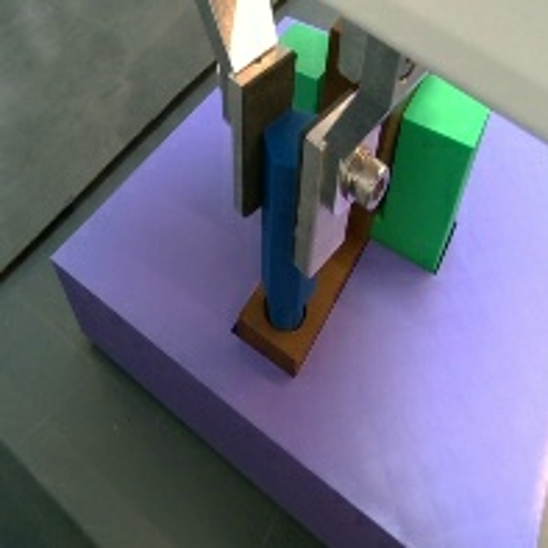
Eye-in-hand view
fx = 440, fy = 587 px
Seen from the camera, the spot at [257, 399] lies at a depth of 0.180 m.
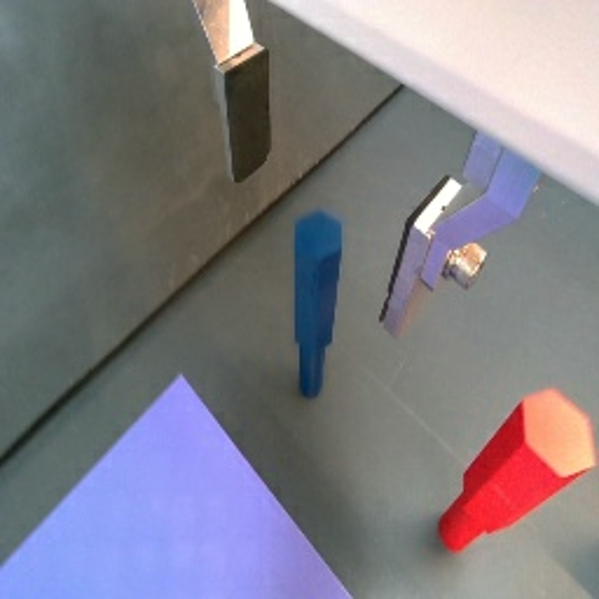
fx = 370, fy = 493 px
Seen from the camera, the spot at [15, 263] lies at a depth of 0.208 m.
